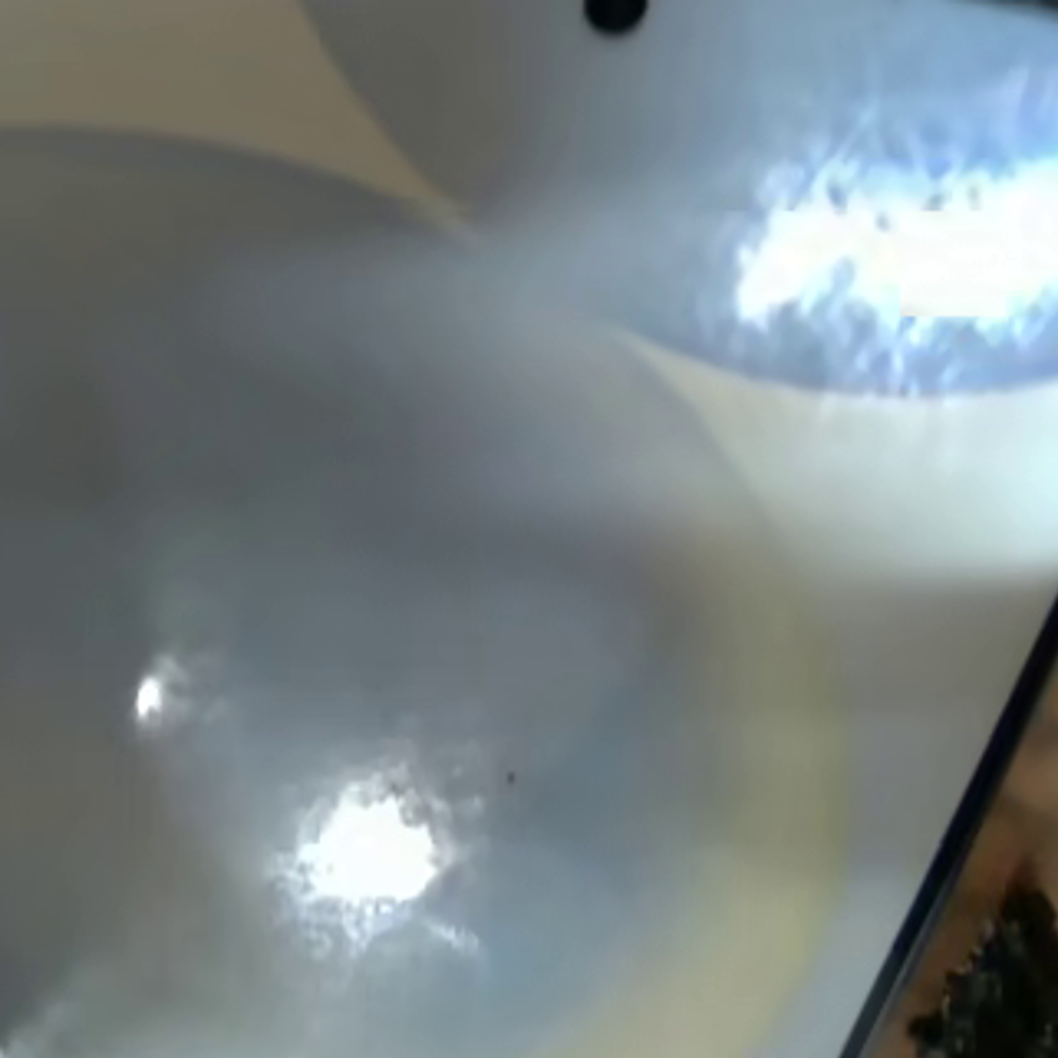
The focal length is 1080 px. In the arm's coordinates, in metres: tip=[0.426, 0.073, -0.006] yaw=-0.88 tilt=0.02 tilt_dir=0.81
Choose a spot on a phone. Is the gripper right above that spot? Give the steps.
Phone: at (555, 364)
Where the gripper would land: (470, 973)
Error right in the picture ≈ 0.005 m
Error up in the picture ≈ 0.054 m
Picture right, in the arm's axes = (cos(yaw), sin(yaw)) = (cos(-0.88), sin(-0.88)) = (0.637, -0.771)
Picture up, in the arm's axes = (-sin(yaw), cos(yaw)) = (0.771, 0.637)
Move = error right × picture right + error up × picture up = 0.005 × (0.637, -0.771) + 0.054 × (0.771, 0.637) = (0.045, 0.031) m
Target = tip + move = (0.426, 0.073) + (0.045, 0.031) = (0.471, 0.104) m
Distance to move = √(0.045² + 0.031²) = 0.055 m
Lined up (within 0.02 m)? 0.055 ≥ 0.02, so no
